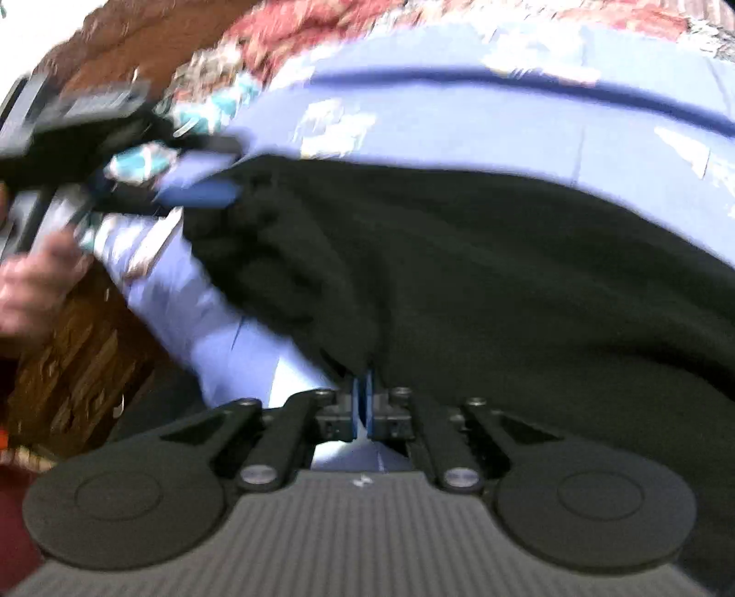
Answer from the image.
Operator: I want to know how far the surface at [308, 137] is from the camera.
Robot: 42.0 centimetres
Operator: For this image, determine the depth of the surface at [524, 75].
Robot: 37.3 centimetres
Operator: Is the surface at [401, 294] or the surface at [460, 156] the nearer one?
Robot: the surface at [401, 294]
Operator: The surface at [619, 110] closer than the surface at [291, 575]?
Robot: no
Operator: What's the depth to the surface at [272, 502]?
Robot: 4.9 centimetres
